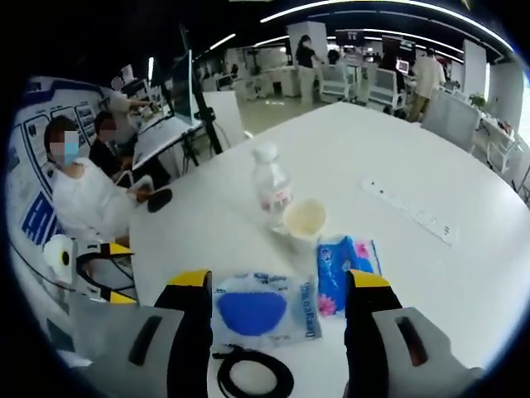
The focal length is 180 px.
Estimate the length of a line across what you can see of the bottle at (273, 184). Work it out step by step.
Physical size ≈ 5.5 cm
Opposite edges: (256, 190), (290, 180)
Apparent size = sqrt((290 - 256)^2 + (190 - 180)^2) = 35 px
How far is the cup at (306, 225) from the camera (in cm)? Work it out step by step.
Physical size ≈ 5.5 cm
Opposite edges: (285, 225), (323, 225)
Apparent size = 323 - 285 = 38 px
Distance = focal length * physical size / apparent size = 180 * 5.5 / 38 = 26.1 cm
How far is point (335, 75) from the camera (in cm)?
217.2
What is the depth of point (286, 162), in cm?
50.7
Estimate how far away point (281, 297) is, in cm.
23.5
